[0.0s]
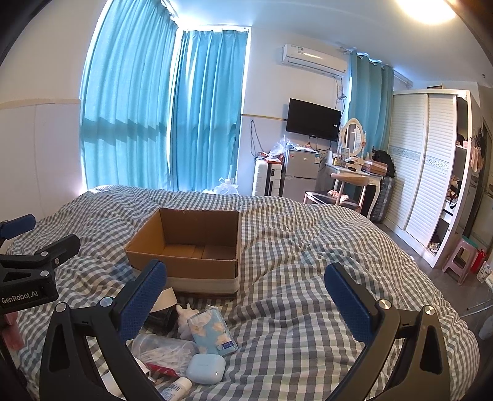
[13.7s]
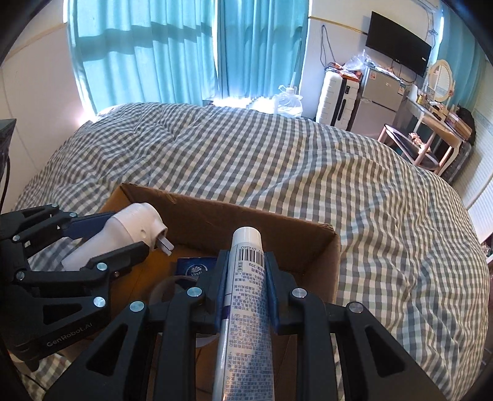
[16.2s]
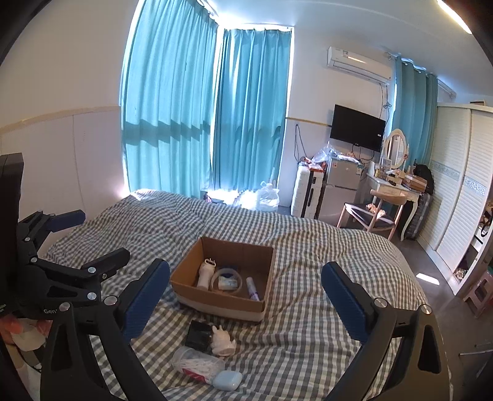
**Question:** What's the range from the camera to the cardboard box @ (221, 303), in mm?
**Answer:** The camera is 368 mm from the cardboard box @ (221, 303).

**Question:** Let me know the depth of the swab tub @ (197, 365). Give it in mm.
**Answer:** About 253 mm.

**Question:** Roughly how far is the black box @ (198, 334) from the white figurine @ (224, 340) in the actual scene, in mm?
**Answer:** Somewhere around 54 mm.

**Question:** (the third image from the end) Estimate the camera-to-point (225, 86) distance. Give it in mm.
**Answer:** Looks like 2083 mm.

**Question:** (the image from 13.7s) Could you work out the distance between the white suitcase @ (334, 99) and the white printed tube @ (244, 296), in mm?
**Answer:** They're about 1704 mm apart.

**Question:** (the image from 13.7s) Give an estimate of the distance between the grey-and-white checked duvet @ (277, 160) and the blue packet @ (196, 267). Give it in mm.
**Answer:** 229 mm

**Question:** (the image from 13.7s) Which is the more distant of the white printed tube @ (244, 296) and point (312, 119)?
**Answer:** That's point (312, 119).

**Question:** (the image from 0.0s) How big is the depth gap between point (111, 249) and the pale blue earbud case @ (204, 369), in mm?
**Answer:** Estimated 203 mm.

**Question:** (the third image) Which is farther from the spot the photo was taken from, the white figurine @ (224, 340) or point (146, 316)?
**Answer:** The white figurine @ (224, 340), by depth.

